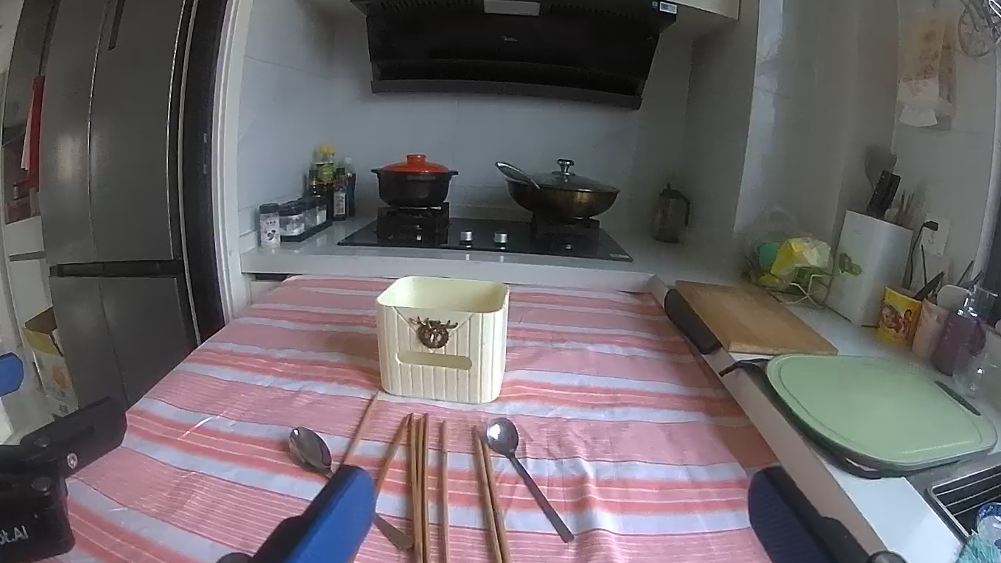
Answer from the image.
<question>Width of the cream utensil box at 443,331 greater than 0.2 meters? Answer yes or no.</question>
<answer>No.</answer>
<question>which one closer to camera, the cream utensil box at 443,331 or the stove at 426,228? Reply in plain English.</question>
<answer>The cream utensil box, by the look of it.</answer>
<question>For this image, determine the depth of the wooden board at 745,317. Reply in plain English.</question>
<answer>Roughly 0.741 meters from the viewpoint.</answer>
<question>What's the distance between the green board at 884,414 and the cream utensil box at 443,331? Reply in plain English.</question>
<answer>0.572 meters</answer>
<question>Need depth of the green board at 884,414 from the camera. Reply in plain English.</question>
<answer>0.473 meters from the camera.</answer>
